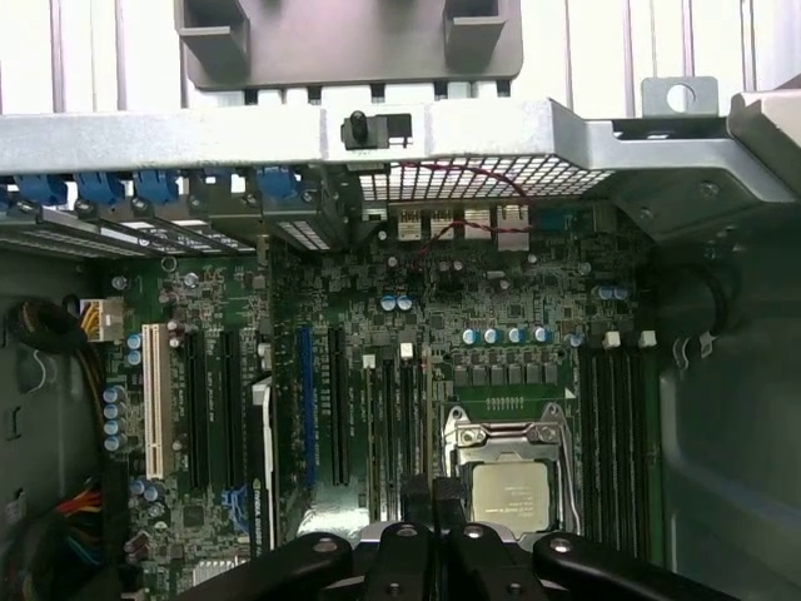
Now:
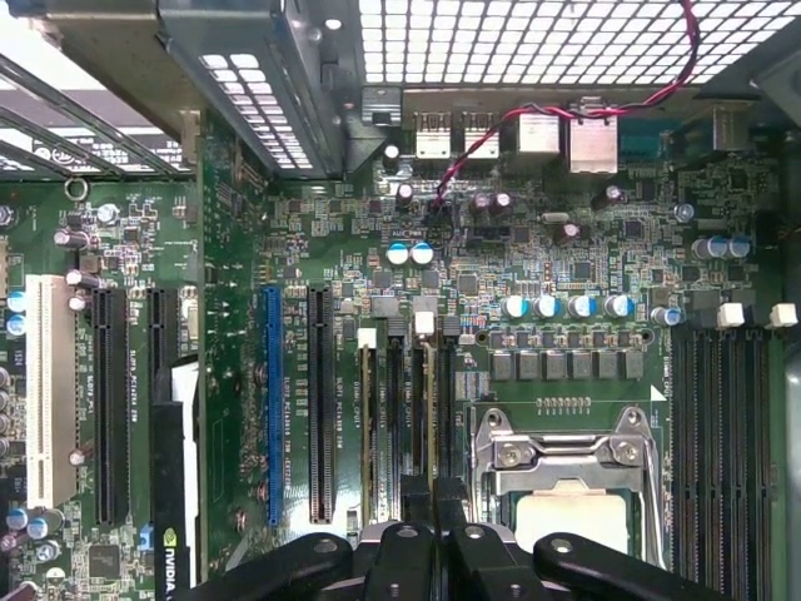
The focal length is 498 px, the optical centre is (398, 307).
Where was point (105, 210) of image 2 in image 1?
[189, 278]
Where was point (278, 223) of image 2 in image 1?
[306, 283]
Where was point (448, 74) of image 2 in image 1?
[416, 195]
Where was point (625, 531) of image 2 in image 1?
[548, 488]
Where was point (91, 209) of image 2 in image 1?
[179, 277]
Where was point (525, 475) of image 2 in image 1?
[478, 450]
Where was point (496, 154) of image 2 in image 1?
[452, 236]
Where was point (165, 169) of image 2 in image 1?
[229, 250]
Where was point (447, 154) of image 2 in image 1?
[419, 237]
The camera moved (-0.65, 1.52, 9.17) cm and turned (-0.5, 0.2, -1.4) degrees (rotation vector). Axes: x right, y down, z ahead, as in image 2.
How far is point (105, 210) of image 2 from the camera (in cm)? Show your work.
Same point in image 1: (189, 278)
Lens distortion: small
With the camera's turn undone = (189, 278) rotated by (0.5, -0.2, 1.4) degrees = (188, 268)
Shift in x = 188 − 105 = 83 px
Pixels from centre = 188 − 398 = -210 px
Depth = (focal length × move right − pixels from centre × move ahead) ÷ shift = (498 × (-0.65) − (-210) × 9.17) ÷ 83 = (-323.7 − (-1925.7)) ÷ 83 = 1602 ÷ 83 = 19.3 cm
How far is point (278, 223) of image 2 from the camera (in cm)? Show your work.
Same point in image 1: (306, 283)
Lens distortion: small
With the camera's turn undone = (306, 283) rotated by (0.5, -0.2, 1.4) degrees = (305, 276)
Shift in y = 276 − 223 = 53 px
Pixels from centre = 276 − 307 = -31 px
Depth = (focal length × move down − pixels from centre × move ahead) ÷ shift = (498 × 1.52 − (-31) × 9.17) ÷ 53 = (756.96 − (-284.27)) ÷ 53 = 1041.23 ÷ 53 = 19.6 cm
